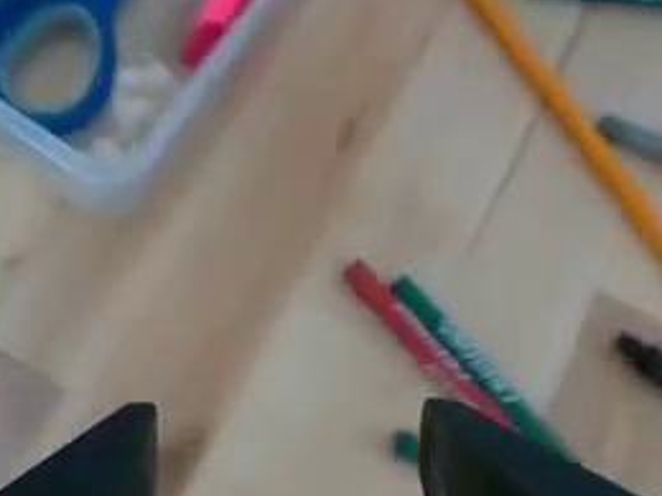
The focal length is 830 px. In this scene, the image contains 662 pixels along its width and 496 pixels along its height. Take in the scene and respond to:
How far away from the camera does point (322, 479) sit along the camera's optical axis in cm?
24.0

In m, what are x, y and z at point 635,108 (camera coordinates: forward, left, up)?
(0.316, -0.108, 0.050)

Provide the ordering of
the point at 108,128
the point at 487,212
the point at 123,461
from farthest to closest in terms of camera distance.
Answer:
the point at 487,212
the point at 108,128
the point at 123,461

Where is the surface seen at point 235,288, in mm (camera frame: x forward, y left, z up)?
(253, 30, -13)

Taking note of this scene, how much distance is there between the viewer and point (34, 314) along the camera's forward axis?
23.4 cm

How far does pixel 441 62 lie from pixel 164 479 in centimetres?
17.3

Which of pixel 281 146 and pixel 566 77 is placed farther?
pixel 566 77

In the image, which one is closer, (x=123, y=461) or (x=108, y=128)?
(x=123, y=461)

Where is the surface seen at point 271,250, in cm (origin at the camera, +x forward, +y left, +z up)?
(26.1, 2.0, -0.1)

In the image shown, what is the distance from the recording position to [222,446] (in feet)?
0.774

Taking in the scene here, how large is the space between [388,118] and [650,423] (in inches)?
5.12

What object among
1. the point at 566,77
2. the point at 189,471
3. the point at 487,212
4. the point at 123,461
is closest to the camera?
the point at 123,461

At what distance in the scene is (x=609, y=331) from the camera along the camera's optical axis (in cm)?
28.2

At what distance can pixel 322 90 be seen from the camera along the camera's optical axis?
0.285 m

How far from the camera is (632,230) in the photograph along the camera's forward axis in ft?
0.977

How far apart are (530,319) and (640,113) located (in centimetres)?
9.4

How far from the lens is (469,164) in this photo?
29.0cm

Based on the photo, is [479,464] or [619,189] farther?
[619,189]

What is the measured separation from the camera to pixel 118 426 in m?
0.092

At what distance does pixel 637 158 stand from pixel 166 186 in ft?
0.547

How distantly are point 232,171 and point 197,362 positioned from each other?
64mm

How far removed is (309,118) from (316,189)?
0.026 m

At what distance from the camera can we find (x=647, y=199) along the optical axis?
300 millimetres
